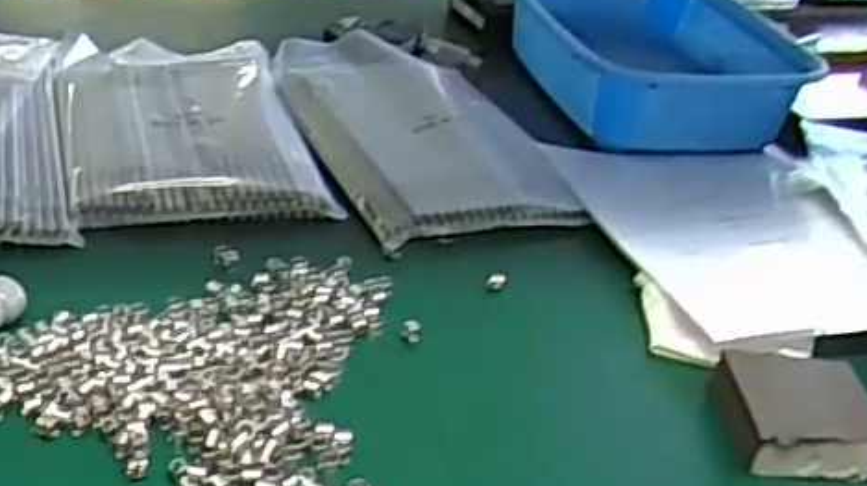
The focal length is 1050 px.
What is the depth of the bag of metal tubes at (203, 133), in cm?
83.3
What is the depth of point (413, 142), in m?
0.83
